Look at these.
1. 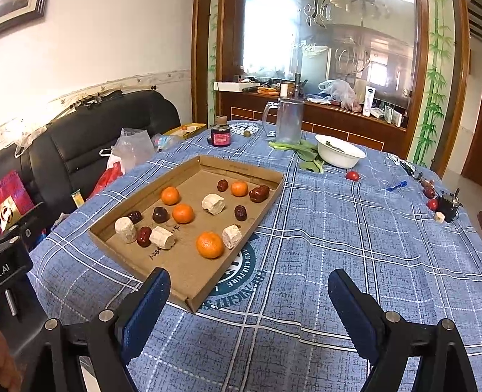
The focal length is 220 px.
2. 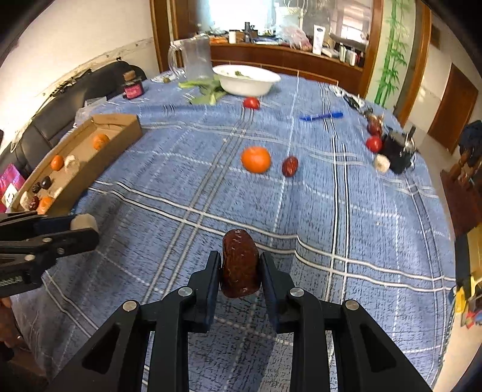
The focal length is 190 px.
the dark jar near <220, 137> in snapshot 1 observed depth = 61.7 cm
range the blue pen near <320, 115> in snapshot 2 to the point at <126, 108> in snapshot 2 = 46.2 cm
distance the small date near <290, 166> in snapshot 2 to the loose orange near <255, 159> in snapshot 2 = 4.1 cm
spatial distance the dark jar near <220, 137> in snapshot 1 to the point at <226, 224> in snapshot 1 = 35.2 cm
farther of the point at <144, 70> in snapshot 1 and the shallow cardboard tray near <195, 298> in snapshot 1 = The point at <144, 70> in snapshot 1
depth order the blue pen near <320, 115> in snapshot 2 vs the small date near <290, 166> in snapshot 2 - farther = The blue pen
